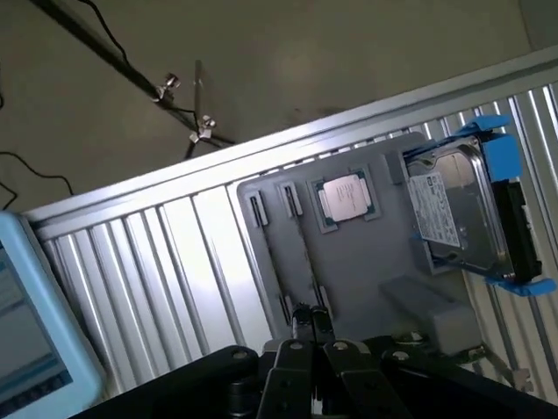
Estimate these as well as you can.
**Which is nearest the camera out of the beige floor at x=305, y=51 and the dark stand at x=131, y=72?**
dark stand

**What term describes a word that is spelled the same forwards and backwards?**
A palindrome

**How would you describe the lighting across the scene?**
Uneven, with bright reflections

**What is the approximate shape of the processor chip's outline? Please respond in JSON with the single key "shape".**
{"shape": "square"}

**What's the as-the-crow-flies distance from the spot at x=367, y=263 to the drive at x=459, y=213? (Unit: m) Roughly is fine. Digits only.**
0.13

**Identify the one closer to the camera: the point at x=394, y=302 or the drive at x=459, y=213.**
drive at x=459, y=213

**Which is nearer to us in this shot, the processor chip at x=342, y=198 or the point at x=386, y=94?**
processor chip at x=342, y=198

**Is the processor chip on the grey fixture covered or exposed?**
The processor chip is exposed, with its top face visible.

